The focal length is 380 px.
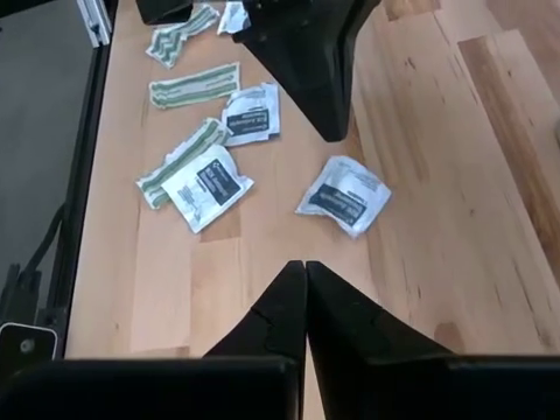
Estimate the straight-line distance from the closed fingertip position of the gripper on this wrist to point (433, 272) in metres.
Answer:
0.147

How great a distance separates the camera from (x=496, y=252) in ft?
0.741

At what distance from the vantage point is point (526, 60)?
0.905 ft

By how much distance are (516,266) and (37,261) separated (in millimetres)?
319

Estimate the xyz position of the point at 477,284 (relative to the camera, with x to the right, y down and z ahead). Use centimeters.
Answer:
(11.5, 4.3, 22.1)

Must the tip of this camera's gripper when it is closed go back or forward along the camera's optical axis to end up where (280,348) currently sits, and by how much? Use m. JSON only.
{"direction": "back", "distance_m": 0.050}

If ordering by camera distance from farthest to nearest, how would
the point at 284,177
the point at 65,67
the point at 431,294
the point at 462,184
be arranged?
1. the point at 65,67
2. the point at 284,177
3. the point at 462,184
4. the point at 431,294

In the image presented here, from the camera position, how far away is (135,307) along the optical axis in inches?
10.30

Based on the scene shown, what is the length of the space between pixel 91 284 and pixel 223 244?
0.345 ft

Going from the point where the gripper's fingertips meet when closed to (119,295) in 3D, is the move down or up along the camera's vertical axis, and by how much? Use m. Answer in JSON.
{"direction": "down", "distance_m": 0.043}

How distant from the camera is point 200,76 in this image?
0.341m

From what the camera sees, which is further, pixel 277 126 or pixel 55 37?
pixel 55 37

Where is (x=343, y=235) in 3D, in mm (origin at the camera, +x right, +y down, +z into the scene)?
(42, 17, 251)

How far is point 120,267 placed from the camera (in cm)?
27.8

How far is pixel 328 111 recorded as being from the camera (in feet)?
0.695

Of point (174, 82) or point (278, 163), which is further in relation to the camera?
point (174, 82)

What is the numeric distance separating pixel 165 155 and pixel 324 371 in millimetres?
267

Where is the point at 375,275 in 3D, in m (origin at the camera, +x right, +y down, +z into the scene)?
(0.059, 0.041, 0.236)

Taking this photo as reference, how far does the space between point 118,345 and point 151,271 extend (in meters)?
0.054

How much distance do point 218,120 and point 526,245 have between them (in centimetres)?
23.5

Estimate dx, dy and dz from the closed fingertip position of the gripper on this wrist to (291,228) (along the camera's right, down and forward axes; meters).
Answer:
(-0.001, -0.006, 0.152)

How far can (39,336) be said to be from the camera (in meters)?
0.239

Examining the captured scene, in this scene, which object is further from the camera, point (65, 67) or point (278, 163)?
point (65, 67)

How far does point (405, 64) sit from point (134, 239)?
251 mm

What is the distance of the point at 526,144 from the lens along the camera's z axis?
0.818ft

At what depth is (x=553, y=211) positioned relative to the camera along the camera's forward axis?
22.8cm

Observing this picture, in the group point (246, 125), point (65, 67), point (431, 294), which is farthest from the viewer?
point (65, 67)
